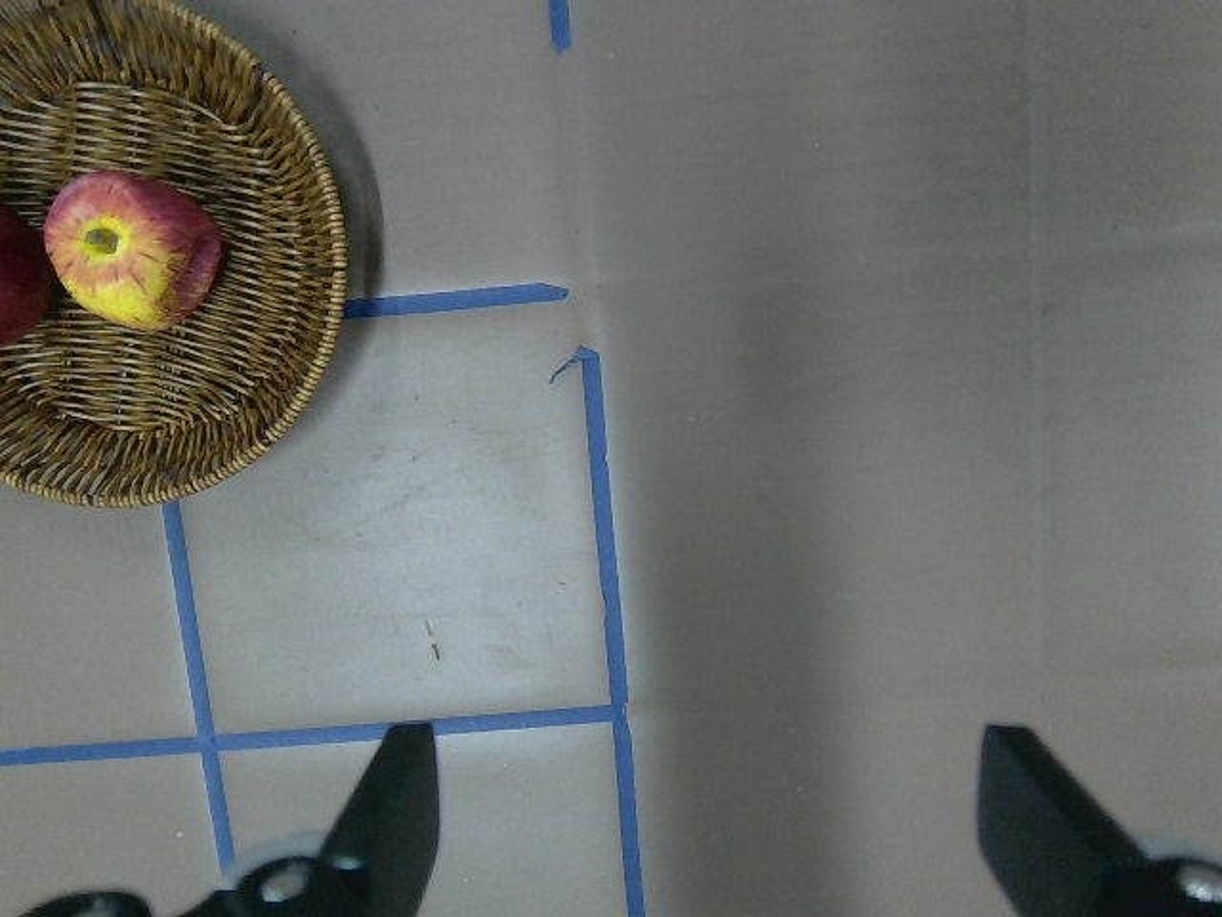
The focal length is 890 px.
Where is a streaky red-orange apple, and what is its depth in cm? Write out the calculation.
Location: (134, 247)
Endpoints: (97, 313), (163, 182)
Size in the image = √((163 − 97)² + (313 − 182)²) = 147 px
True size ≈ 6.7 cm
Distance from the camera = focal length × true size / size in the image = 890 × 6.7 / 147 = 40.6 cm
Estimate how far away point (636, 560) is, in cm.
48.9
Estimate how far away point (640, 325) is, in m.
0.467
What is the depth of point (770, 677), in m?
0.500
